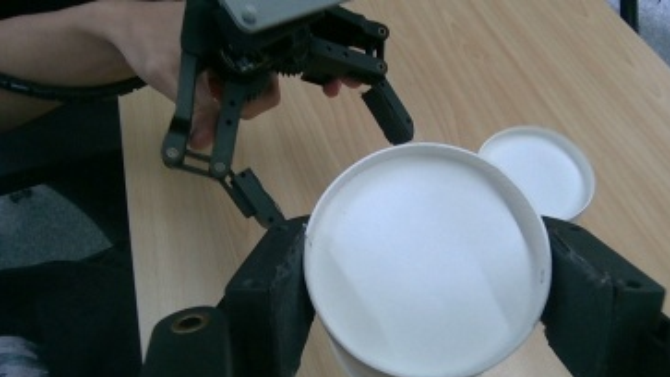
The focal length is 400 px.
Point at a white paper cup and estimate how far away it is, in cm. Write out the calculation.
Pixel: (427, 255)
Edges: (346, 170), (497, 363)
Apparent size = √((497 − 346)² + (363 − 170)²) = 245 px
Real size ≈ 5.1 cm
Distance from the camera = focal length × real size / apparent size = 400 × 5.1 / 245 = 8.3 cm
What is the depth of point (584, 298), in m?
0.07
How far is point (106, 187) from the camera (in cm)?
47.6
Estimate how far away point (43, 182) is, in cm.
43.2
